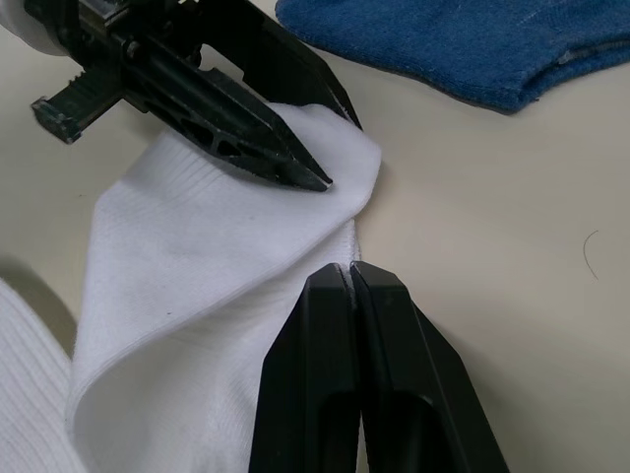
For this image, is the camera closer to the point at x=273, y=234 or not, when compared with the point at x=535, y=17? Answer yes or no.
yes
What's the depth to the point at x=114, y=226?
13.4 cm
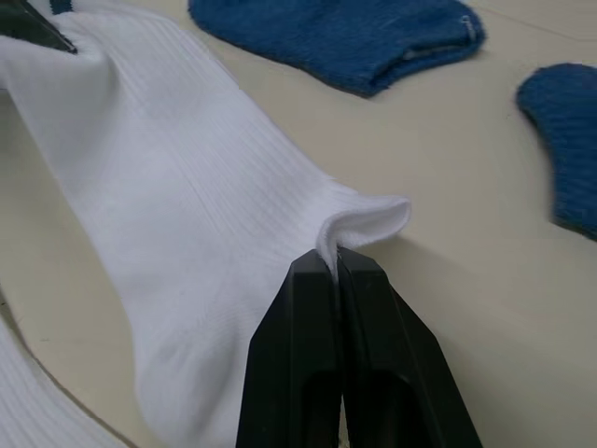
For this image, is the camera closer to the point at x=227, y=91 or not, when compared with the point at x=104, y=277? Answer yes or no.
no
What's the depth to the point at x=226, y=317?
9.9 cm
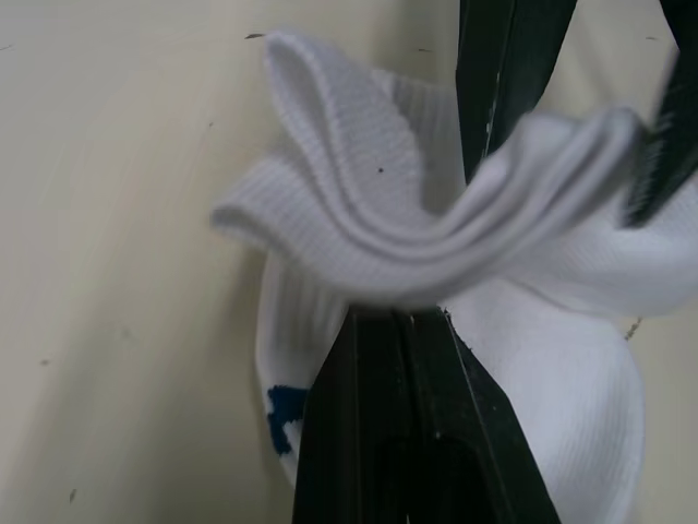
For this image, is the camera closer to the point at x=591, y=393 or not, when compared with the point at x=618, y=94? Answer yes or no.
yes
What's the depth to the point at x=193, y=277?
11.3 cm
